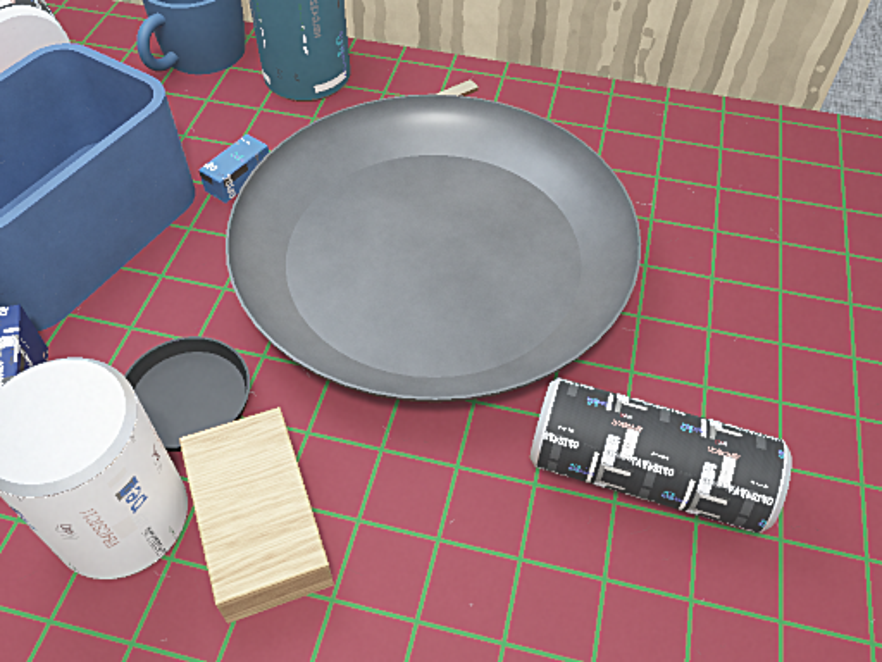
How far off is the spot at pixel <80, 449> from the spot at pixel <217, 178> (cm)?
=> 28
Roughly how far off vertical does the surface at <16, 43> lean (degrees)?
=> 0
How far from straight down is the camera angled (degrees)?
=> 37
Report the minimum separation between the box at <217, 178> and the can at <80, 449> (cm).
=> 21
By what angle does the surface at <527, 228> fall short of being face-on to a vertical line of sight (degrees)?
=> 0
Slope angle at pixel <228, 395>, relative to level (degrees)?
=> 0
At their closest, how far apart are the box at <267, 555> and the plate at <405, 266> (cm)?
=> 3
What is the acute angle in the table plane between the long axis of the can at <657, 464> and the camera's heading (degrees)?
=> 72
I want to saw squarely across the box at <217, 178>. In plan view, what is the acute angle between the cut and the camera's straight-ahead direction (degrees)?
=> 54
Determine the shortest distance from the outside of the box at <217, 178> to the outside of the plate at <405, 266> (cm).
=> 2
